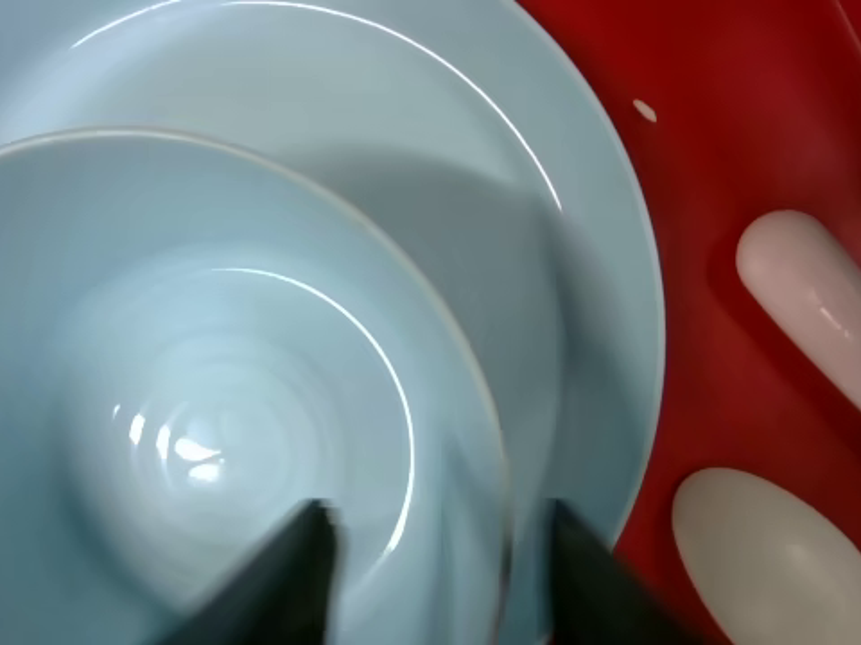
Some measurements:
1. Before grasping the red tray seen at x=833, y=104, should you move the gripper right?
Yes
2. From the fingertips, how far forward (along the gripper axis) is the red tray seen at x=833, y=104? (Unit: centimetres)
7 centimetres along the approach axis.
3. Up or down in my own frame, to aim at the red tray seen at x=833, y=104?
Camera frame says up.
